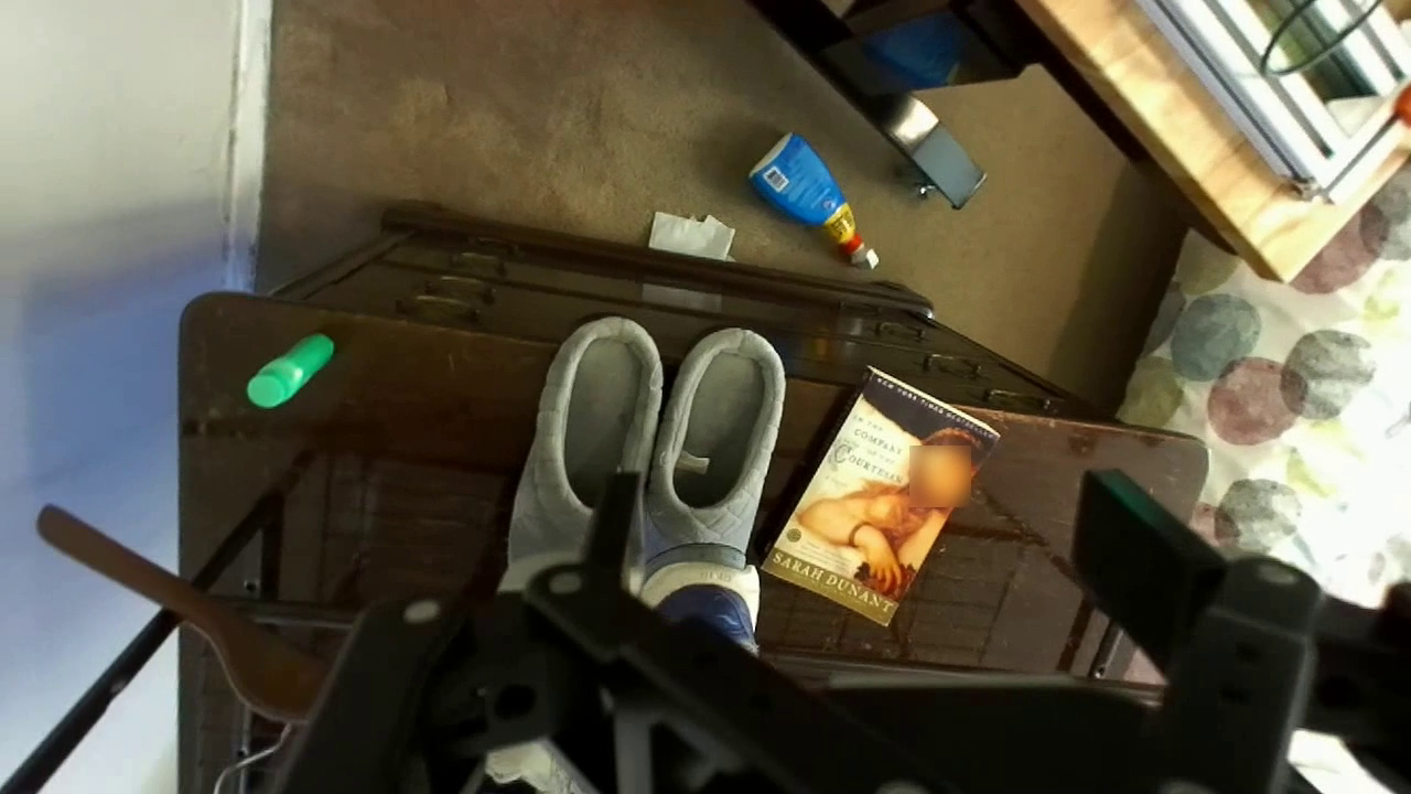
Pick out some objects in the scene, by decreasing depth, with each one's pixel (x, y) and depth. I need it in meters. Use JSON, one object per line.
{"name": "white paper piece", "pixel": [710, 237], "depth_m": 1.407}
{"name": "blue bottle", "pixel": [792, 176], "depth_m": 1.335}
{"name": "polka dot curtain", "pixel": [1298, 393], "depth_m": 1.264}
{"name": "gray slipper", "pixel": [715, 441], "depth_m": 0.663}
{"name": "gray slipper", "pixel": [600, 399], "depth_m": 0.635}
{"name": "green plastic bottle", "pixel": [280, 378], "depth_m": 0.533}
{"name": "brown wooden spoon", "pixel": [278, 680], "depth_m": 0.450}

